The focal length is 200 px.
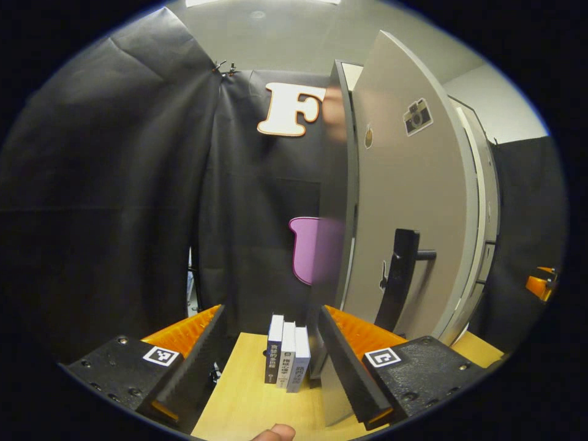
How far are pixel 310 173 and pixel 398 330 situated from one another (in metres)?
0.610

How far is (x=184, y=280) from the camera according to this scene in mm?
510

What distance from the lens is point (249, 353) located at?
566 mm

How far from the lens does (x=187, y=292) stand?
1.863 feet

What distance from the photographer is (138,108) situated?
0.797 feet

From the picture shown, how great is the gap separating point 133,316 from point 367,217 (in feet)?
1.726

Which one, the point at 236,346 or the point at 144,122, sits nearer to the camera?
the point at 144,122

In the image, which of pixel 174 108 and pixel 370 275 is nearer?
pixel 370 275

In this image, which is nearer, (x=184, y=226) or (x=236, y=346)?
(x=184, y=226)

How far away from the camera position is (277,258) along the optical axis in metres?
0.690

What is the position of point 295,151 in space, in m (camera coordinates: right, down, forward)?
(0.009, -0.280, 0.662)

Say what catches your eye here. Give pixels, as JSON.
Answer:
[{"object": "square black-and-white marker", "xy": [161, 356]}]

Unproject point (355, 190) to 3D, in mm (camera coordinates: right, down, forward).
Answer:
(109, -59, 331)

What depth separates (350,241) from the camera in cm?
33.0

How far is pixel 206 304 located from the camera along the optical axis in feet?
2.002

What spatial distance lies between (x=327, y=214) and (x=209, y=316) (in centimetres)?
42.0

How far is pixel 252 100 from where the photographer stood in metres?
0.631

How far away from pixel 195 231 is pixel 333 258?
45.3 cm
